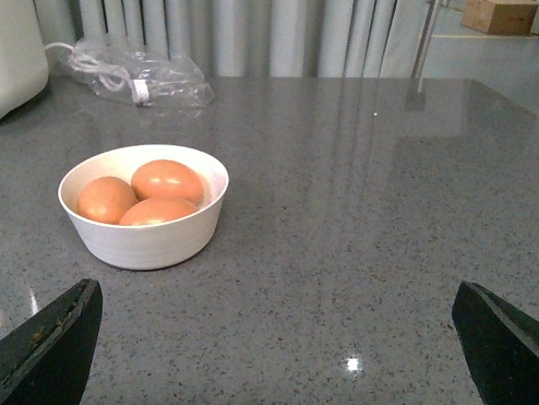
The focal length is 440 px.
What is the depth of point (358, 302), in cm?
27.1
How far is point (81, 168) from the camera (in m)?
0.32
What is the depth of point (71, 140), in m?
0.48
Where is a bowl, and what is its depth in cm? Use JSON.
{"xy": [165, 245], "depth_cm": 27.4}
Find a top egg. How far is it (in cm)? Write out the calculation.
Position in the image: (158, 177)
Edges: (132, 177), (202, 184)
Span in the image = sqrt((202 - 132)**2 + (184 - 177)**2) = 70 px
Actual span ~ 5.4 cm
Depth = focal length * actual span / span in the image = 440 * 5.4 / 70 = 33.9 cm
